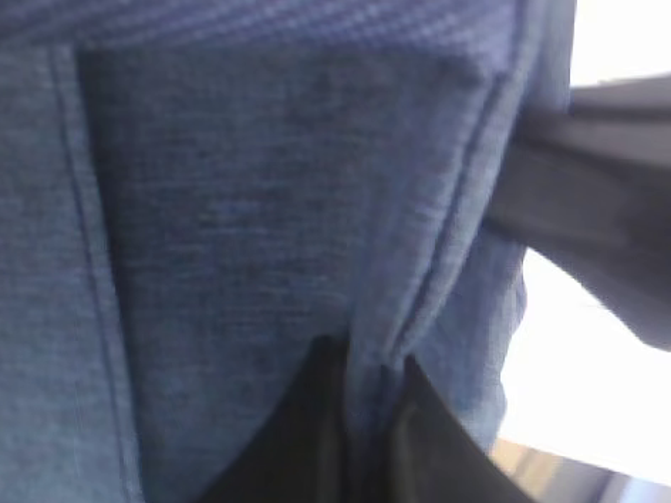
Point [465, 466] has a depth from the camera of 8 centimeters.
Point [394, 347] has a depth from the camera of 11 centimeters.
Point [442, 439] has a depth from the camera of 9 centimeters.
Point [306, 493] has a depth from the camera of 8 centimeters.
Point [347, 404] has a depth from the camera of 10 centimeters.
